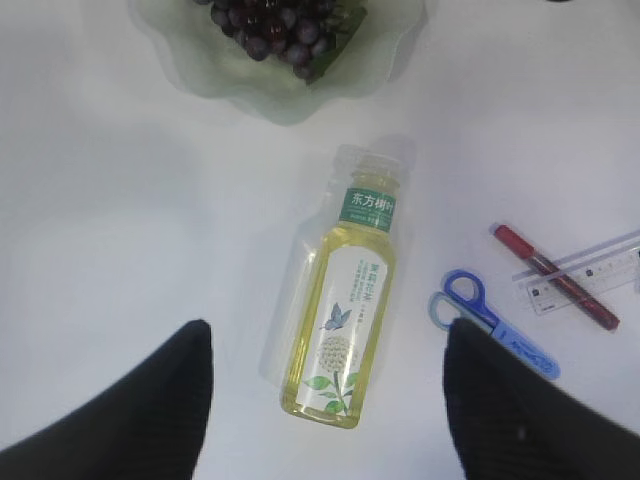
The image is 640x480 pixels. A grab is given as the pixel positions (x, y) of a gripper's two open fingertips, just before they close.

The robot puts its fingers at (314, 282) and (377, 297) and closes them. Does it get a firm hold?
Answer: No

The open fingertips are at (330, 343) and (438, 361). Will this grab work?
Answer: No

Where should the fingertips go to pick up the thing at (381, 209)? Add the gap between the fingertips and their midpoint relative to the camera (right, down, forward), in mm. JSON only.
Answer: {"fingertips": [[296, 276], [395, 302]], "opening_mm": 80, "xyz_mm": [19, 52, 384]}

